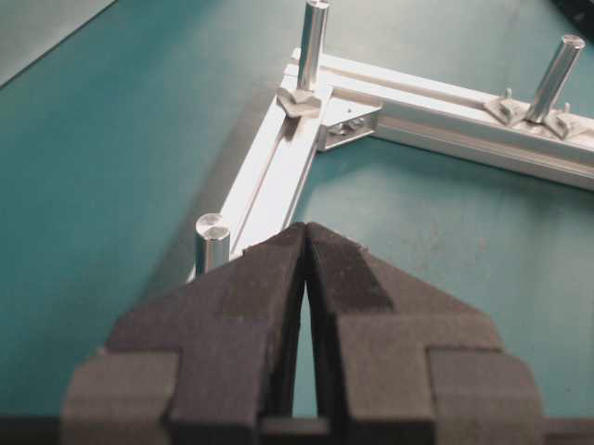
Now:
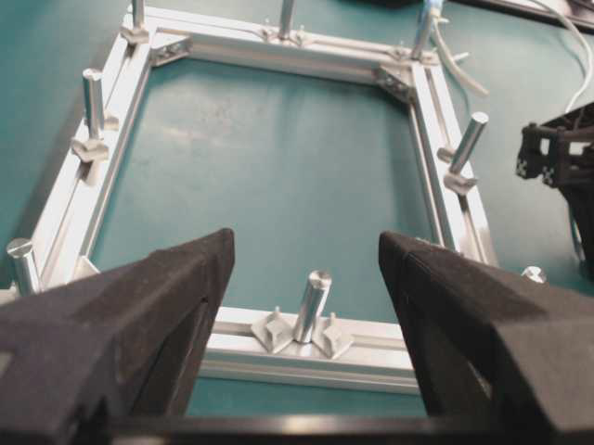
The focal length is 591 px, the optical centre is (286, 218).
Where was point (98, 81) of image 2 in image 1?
[226, 232]
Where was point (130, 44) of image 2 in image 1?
[290, 116]
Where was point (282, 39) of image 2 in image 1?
[531, 123]
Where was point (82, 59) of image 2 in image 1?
[215, 129]
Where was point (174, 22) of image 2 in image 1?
[359, 82]
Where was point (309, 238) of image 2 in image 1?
out of view
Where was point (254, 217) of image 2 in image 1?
out of view
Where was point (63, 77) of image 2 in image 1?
[183, 158]
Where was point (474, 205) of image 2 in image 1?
out of view
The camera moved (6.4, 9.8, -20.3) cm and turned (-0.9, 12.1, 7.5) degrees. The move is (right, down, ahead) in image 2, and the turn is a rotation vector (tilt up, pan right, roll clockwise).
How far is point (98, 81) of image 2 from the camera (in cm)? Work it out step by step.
Same point in image 1: (226, 232)
Lens distortion: small
With the camera's turn undone = (226, 232) rotated by (0.9, -12.1, -7.5) degrees = (97, 240)
Disparity in y = 240 - 81 = 159 px
Pixels from centre = 240 - 218 = 22 px
Depth = (focal length * move down - pixels from centre * move ahead) / disparity = (591 * 9.8 - 22 * (-20.3)) / 159 = (5791.8 - (-446.6)) / 159 = 6238.4 / 159 = 39.2 cm
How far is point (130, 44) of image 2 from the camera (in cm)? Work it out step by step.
Same point in image 1: (290, 116)
Lens distortion: small
With the camera's turn undone = (290, 116) rotated by (0.9, -12.1, -7.5) degrees = (149, 113)
Disparity in y = 113 - 44 = 69 px
Pixels from centre = 113 - 218 = -105 px
Depth = (focal length * move down - pixels from centre * move ahead) / disparity = (591 * 9.8 - (-105) * (-20.3)) / 69 = (5791.8 - 2131.5) / 69 = 3660.3 / 69 = 53.0 cm
